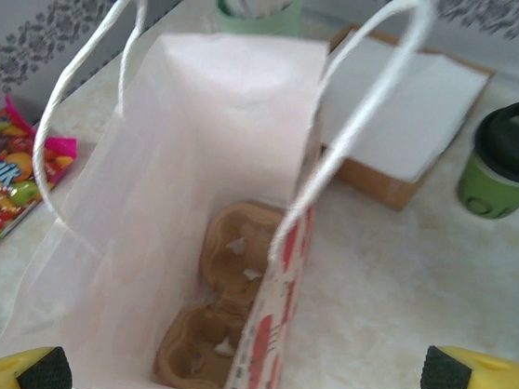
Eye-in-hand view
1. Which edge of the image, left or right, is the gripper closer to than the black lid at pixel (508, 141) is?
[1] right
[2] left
2
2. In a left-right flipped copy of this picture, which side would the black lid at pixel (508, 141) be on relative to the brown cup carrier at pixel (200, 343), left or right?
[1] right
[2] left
2
